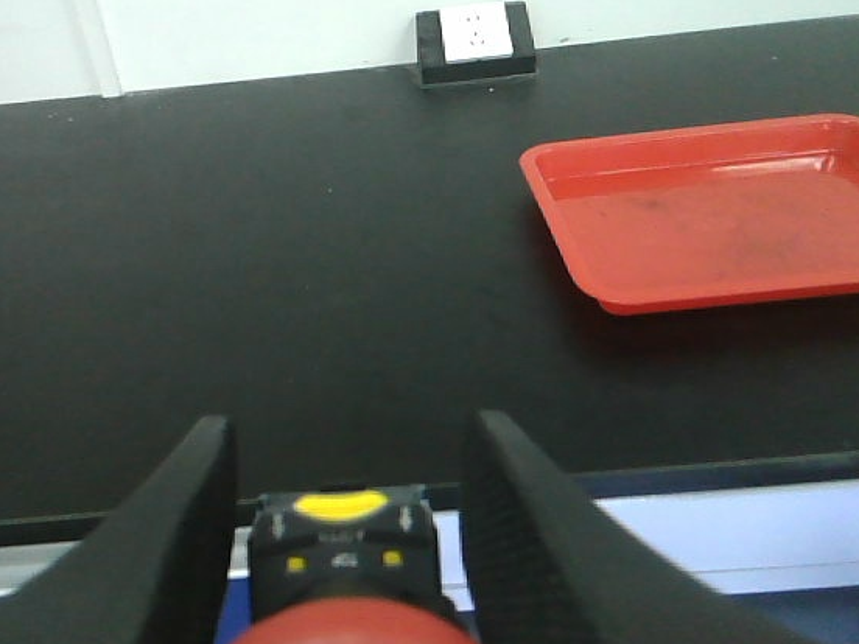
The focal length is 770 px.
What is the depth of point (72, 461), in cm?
51.1
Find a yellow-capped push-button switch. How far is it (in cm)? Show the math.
Pixel: (324, 506)
Opposite edges: (296, 509), (385, 504)
Span in the image = sqrt((385 - 296)**2 + (509 - 504)**2) = 89 px
Real span ~ 1.3 cm
Depth = focal length * real span / span in the image = 770 * 1.3 / 89 = 11.2 cm
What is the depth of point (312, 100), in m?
1.003
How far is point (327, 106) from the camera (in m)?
0.977
